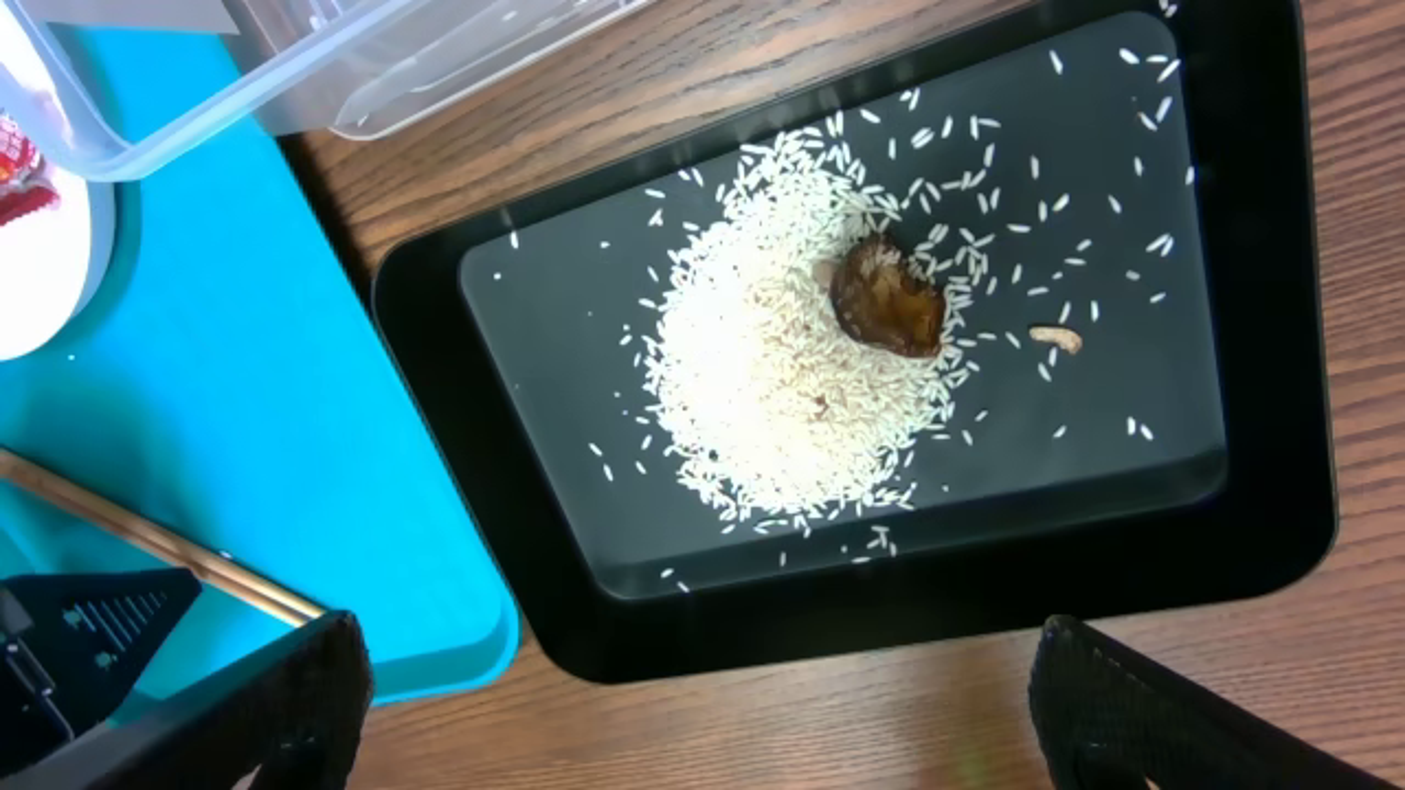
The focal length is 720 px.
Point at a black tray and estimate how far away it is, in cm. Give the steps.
Pixel: (1272, 330)
Edges: (416, 399), (1316, 276)
Size in pixels = sqrt((1316 - 416)^2 + (399 - 276)^2) = 908 px
True size ≈ 27.8 cm
Distance = focal length * true size / size in pixels = 720 * 27.8 / 908 = 22.0 cm
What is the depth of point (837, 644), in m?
0.266
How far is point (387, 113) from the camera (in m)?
0.253
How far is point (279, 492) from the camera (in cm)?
33.4
